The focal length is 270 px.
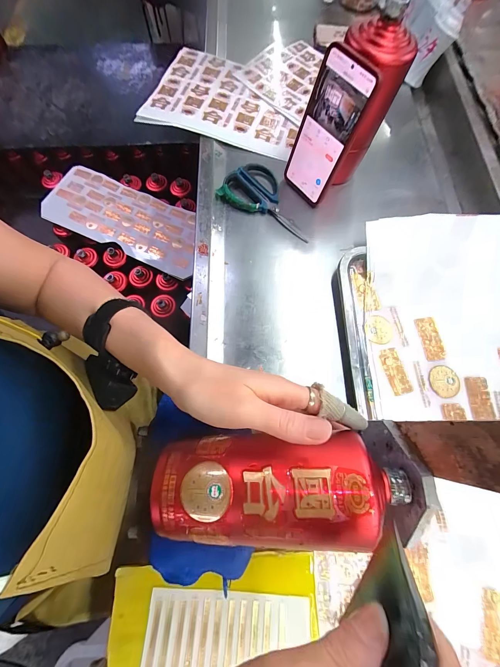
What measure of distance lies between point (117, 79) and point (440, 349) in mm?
1529

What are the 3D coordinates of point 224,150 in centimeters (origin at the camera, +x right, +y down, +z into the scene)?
(-4.4, -31.3, 46.5)

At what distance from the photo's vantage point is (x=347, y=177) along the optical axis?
45.1cm

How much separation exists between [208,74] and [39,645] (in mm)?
1422

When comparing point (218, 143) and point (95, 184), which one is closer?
point (218, 143)

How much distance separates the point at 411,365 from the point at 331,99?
35.4cm

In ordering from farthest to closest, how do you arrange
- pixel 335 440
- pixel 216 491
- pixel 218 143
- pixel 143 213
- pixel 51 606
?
pixel 143 213, pixel 218 143, pixel 51 606, pixel 335 440, pixel 216 491

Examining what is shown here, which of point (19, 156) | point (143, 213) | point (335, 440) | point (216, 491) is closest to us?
point (216, 491)

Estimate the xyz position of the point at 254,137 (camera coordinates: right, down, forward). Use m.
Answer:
(0.007, -0.348, 0.483)

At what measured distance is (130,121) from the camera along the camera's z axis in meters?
1.01

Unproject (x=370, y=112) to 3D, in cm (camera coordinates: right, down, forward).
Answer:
(15.0, -27.4, 33.7)

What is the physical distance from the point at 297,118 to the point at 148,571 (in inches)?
27.97

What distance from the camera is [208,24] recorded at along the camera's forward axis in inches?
42.02

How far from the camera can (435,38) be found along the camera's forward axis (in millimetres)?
519

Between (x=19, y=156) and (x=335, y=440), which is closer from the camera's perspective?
(x=335, y=440)

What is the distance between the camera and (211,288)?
38.1 cm

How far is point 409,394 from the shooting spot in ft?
1.13

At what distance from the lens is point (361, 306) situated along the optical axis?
382mm

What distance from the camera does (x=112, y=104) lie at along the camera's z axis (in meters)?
1.06

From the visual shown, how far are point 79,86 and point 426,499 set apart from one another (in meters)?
1.64

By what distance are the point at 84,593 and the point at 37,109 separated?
1477 mm

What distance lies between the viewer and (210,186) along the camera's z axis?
43.6 centimetres

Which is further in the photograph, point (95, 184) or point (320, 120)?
point (95, 184)
